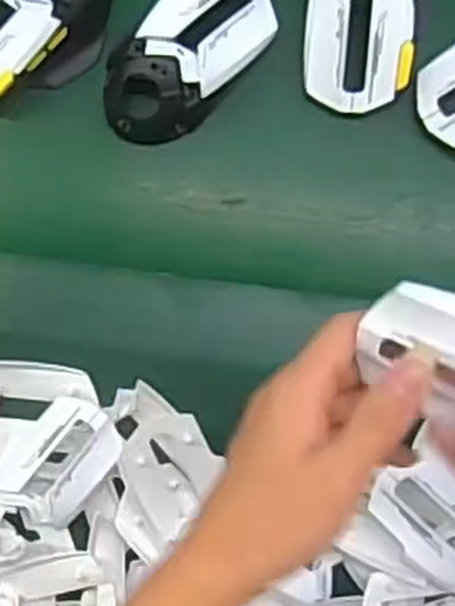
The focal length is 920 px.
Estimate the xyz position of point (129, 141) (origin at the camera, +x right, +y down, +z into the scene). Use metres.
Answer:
(-0.062, -0.100, 0.582)

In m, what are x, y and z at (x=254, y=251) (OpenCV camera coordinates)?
(0.017, -0.032, 0.591)

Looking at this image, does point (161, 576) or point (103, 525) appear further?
point (103, 525)

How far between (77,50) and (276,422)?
31.7 cm

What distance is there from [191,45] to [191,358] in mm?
184

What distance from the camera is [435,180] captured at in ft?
1.896

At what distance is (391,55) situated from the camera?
55.9cm

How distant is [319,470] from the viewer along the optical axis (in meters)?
0.360

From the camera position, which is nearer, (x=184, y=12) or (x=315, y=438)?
(x=315, y=438)

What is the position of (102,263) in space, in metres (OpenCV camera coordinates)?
(-0.081, -0.025, 0.590)

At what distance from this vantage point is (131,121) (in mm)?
576

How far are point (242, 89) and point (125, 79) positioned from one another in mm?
72

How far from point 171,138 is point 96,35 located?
80mm

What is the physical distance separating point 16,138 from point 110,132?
2.34 inches

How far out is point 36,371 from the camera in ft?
1.833

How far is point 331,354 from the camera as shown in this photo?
0.383m

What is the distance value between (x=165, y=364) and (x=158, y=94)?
0.532 feet

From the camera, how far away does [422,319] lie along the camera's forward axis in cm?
37.6

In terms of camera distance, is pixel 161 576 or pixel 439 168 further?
pixel 439 168

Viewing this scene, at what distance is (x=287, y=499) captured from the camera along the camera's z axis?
35.8 cm

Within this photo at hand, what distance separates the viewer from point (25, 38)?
1.835ft
